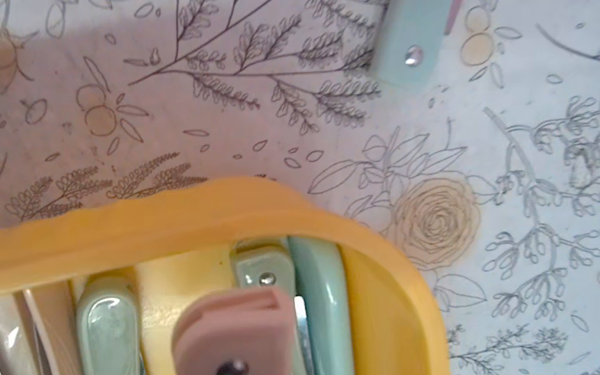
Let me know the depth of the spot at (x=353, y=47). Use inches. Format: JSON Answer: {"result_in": 6.7}
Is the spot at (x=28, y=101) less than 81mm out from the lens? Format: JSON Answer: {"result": false}
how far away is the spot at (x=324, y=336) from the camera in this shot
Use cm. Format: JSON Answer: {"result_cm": 16.4}
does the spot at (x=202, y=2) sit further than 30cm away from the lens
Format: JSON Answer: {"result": false}
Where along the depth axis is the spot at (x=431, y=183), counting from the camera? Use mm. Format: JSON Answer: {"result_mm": 195}
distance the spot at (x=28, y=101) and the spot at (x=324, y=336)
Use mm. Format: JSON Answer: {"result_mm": 124}
